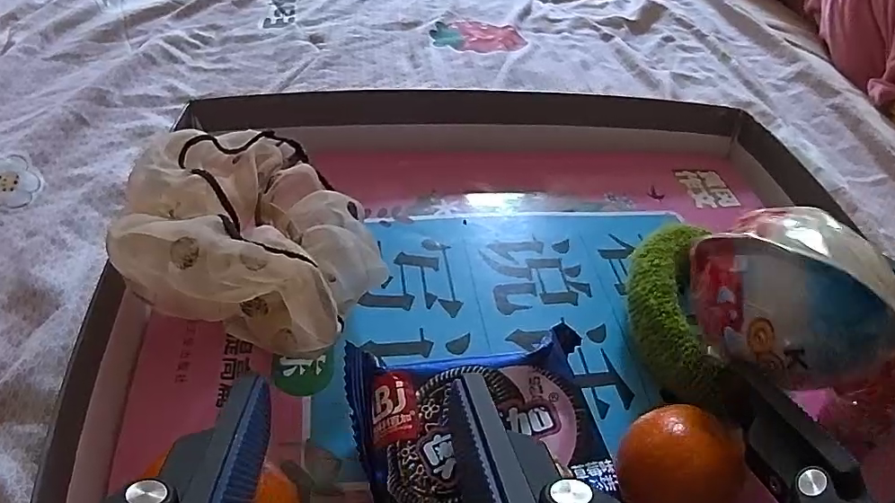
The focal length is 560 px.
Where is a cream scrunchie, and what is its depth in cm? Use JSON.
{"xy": [230, 248], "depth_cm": 13.6}
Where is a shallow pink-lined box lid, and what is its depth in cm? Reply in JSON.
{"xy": [553, 140], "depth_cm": 26.4}
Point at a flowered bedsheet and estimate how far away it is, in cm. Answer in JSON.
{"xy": [105, 59], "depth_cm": 32.8}
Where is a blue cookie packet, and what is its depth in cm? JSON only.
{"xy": [414, 454], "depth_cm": 12.3}
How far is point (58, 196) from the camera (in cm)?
23.0
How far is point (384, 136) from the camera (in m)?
0.260
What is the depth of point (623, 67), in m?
0.362
